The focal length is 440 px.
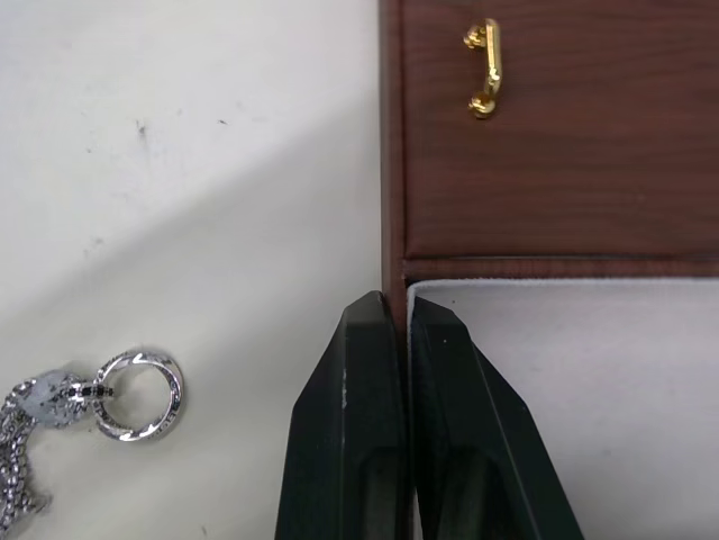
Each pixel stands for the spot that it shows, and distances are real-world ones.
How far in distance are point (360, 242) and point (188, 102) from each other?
6.1 centimetres

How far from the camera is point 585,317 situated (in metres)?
0.10

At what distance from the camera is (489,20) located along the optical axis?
0.313ft

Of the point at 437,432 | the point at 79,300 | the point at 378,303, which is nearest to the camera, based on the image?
the point at 437,432

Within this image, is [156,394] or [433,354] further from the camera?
[156,394]

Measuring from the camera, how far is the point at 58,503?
3.79 inches

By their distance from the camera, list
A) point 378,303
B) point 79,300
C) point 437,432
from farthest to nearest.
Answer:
point 79,300 > point 378,303 > point 437,432

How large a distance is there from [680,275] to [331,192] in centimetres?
7.8

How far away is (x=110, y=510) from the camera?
9.6 centimetres

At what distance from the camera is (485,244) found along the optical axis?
0.09 meters

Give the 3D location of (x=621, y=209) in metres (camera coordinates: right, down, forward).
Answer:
(0.055, -0.012, 0.092)

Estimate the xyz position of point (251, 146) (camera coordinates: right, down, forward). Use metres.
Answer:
(-0.028, -0.031, 0.116)

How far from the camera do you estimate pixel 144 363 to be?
102 millimetres

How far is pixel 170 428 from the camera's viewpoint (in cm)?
10.0

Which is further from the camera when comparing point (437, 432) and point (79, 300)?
point (79, 300)

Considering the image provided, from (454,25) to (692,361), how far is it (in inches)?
3.61

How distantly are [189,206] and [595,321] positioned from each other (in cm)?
10.1

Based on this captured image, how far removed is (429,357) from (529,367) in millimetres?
36

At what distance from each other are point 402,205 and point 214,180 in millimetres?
54

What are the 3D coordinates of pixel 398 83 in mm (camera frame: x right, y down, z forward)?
(8, -39, 93)

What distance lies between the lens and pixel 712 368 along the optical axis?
0.316 ft

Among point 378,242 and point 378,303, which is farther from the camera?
point 378,242

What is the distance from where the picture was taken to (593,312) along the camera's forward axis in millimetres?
98
